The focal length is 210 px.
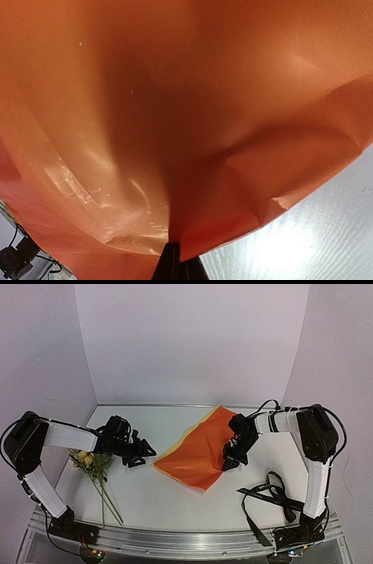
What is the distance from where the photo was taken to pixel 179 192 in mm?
84

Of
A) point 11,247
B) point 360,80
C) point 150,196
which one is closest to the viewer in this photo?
point 360,80

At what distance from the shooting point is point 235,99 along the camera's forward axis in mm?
59

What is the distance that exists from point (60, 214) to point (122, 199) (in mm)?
69

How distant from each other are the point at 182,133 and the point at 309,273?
108mm

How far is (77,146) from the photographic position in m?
0.09

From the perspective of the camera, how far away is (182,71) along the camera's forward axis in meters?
0.06

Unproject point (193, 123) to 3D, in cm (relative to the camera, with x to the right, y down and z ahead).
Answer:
(0.2, -0.5, 6.7)

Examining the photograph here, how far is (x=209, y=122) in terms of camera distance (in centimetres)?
6.5

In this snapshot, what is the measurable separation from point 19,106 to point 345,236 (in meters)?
0.16

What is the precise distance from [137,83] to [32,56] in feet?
0.17

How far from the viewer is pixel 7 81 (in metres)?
0.08

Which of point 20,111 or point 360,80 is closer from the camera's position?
point 360,80

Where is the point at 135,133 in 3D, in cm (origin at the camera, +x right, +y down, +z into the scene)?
(-1.8, -0.2, 7.5)

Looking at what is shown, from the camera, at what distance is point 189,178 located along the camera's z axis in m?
0.08

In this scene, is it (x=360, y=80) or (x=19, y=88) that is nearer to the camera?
(x=360, y=80)

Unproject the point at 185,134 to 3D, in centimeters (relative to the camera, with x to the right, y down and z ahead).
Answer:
(0.0, -0.2, 6.9)

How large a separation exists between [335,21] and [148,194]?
0.09m

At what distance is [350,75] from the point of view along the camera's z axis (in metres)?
0.04

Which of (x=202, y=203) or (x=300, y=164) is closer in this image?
(x=300, y=164)

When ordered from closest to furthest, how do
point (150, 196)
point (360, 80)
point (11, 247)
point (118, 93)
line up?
point (360, 80) < point (118, 93) < point (150, 196) < point (11, 247)

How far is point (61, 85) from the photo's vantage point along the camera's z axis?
72 mm

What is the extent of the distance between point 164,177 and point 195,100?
0.03 metres
